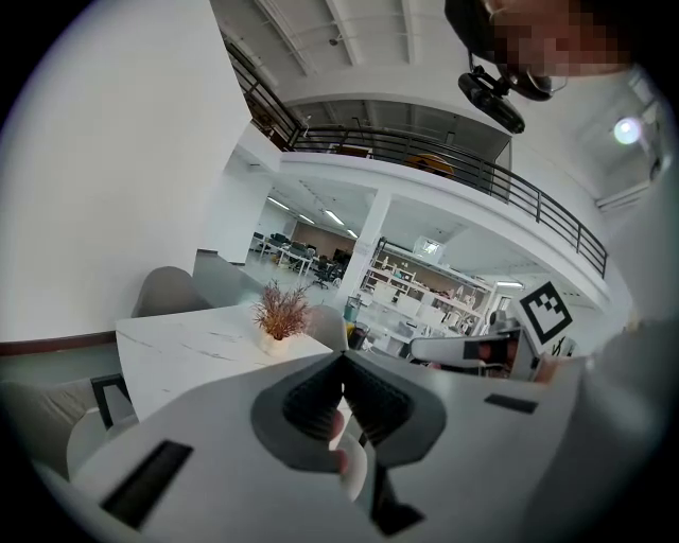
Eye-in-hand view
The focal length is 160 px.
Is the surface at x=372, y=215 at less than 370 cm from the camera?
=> yes
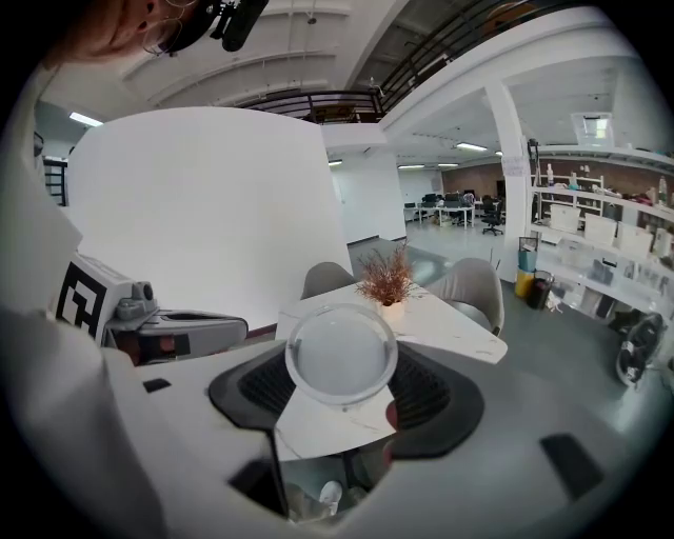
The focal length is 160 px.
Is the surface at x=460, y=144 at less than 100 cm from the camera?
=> no
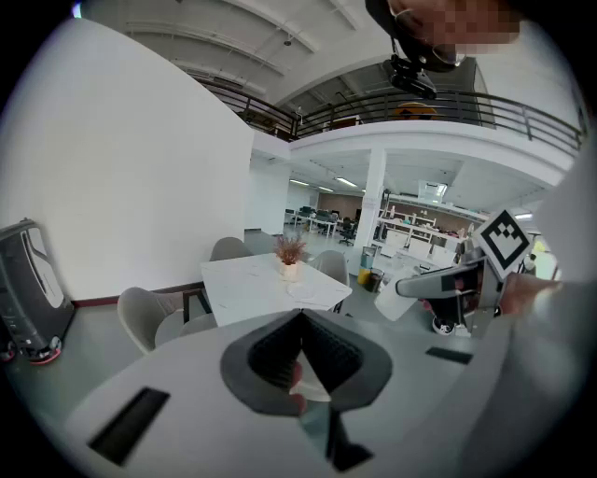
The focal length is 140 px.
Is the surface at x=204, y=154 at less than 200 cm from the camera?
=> yes
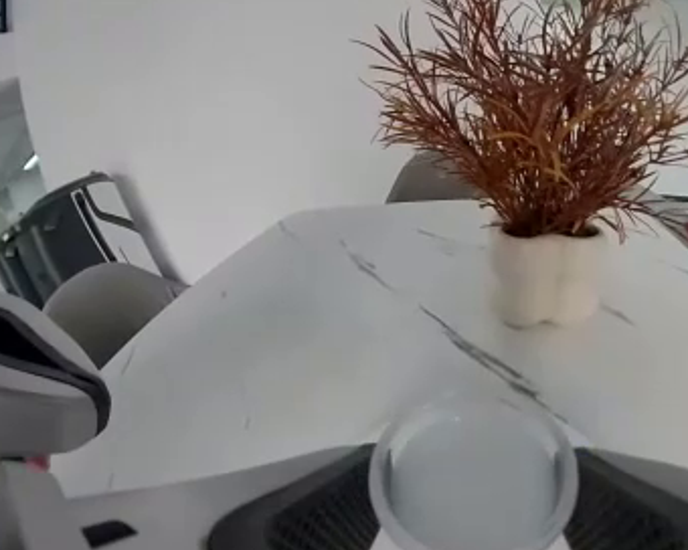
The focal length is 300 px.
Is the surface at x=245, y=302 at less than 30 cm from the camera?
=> no
